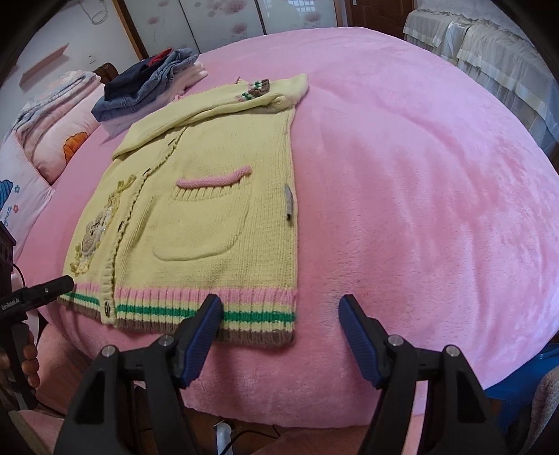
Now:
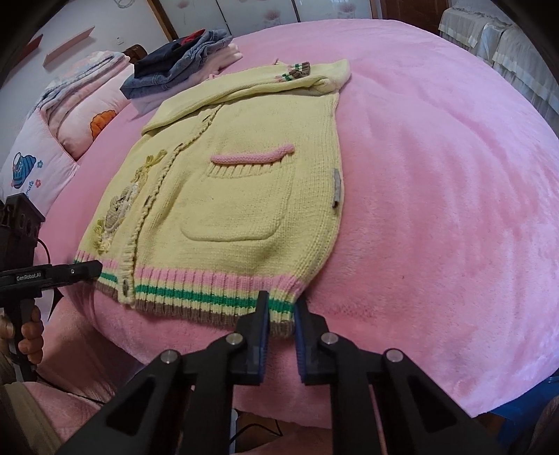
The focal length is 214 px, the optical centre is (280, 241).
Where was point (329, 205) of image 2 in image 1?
[283, 219]
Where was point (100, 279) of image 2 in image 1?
[81, 302]
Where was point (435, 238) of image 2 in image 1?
[388, 241]
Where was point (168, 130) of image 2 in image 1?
[137, 154]
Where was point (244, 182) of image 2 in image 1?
[206, 204]
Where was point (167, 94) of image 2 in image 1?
[136, 116]
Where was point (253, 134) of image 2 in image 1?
[214, 156]
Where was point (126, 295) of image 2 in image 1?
[108, 315]
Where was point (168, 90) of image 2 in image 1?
[137, 111]
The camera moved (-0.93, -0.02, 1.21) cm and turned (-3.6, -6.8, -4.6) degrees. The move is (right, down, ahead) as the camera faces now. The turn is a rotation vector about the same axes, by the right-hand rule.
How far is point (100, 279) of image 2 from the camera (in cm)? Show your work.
In image 1: (81, 302)
Lens distortion: too large to triangulate
Estimated depth ≈ 15.1 cm
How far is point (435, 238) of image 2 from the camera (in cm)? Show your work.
In image 1: (388, 241)
Lens distortion: too large to triangulate
Estimated depth ≈ 10.1 cm
